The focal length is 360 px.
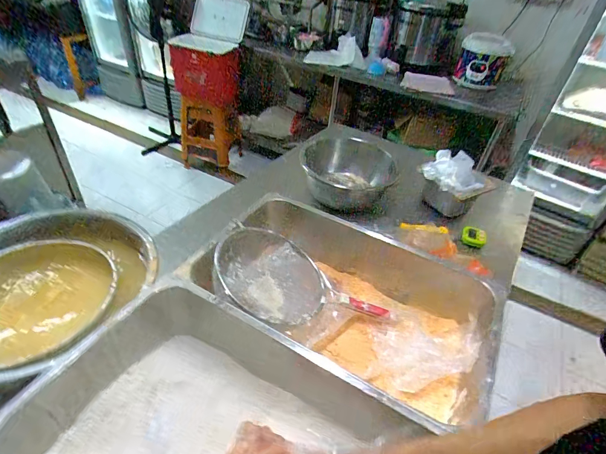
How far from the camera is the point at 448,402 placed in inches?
23.51

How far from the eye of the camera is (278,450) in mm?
511

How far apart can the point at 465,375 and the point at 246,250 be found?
513 mm

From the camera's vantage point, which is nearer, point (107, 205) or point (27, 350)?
point (27, 350)

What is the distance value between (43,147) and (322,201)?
1608mm

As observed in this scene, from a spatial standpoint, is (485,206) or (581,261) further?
(581,261)

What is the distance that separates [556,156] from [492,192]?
1.262m

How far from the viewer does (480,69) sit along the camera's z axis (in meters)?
1.753

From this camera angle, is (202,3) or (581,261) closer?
(581,261)

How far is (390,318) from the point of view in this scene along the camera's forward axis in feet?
2.442

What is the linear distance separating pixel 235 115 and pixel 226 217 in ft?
4.738

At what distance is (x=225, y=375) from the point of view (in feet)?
2.050

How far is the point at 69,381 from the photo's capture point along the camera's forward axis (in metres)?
0.550

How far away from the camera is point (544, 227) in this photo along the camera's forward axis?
1978mm

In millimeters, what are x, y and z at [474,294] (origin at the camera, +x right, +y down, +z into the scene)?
(356, 139, 738)

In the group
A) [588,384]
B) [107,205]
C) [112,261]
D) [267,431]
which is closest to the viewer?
[267,431]

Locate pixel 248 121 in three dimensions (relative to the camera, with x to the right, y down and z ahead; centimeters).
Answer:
(-38.4, -73.7, 248.9)

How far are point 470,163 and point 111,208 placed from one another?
2075 millimetres

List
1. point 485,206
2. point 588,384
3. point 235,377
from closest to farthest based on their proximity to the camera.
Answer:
1. point 235,377
2. point 485,206
3. point 588,384

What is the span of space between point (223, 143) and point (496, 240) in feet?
5.979

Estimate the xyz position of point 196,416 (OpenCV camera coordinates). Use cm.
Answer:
(-17.4, 31.1, 58.4)

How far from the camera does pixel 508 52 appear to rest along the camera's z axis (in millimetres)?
1697

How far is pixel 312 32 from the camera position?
228.1 cm
